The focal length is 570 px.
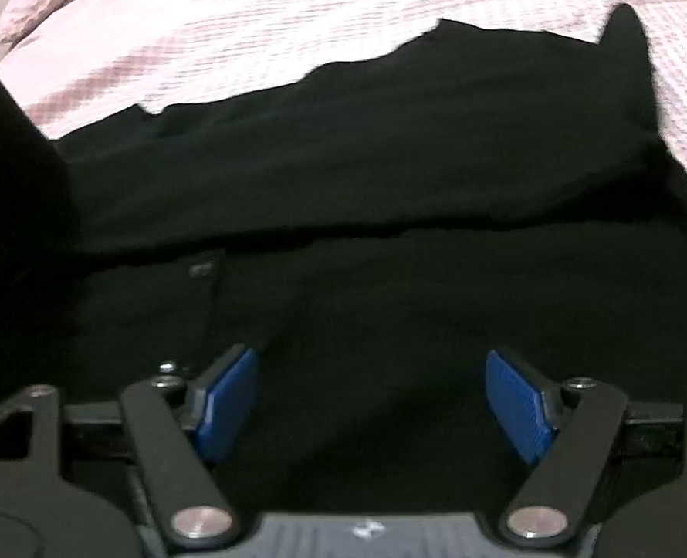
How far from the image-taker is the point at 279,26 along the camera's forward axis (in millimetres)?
473

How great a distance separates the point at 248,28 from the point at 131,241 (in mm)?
289

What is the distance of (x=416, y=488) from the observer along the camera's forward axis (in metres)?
0.167

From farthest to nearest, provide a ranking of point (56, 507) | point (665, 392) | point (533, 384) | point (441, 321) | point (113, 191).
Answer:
1. point (113, 191)
2. point (441, 321)
3. point (665, 392)
4. point (533, 384)
5. point (56, 507)

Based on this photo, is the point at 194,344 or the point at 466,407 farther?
the point at 194,344

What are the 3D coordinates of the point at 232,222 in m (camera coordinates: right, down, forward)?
(-0.053, -0.027, 0.272)

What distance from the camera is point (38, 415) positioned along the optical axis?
0.079m

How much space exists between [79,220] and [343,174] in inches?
6.60

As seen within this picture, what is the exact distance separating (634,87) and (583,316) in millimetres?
129

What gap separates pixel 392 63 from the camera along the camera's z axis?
1.181 feet

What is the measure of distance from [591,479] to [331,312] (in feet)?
0.536

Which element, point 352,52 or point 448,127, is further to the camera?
point 352,52

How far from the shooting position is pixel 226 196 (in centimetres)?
29.1

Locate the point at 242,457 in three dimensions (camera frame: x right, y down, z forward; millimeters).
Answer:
(-35, 62, 191)

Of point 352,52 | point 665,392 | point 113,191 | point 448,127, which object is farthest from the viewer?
point 352,52

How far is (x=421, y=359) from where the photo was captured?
0.650ft

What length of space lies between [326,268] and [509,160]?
0.095 meters

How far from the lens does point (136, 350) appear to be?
0.795 feet

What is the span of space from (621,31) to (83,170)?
35.0 centimetres

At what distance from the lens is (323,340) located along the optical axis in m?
0.217

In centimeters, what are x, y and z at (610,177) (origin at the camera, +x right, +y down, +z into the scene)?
(10.9, -4.0, 21.4)

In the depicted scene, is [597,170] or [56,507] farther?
[597,170]

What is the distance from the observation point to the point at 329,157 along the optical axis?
29.0 centimetres
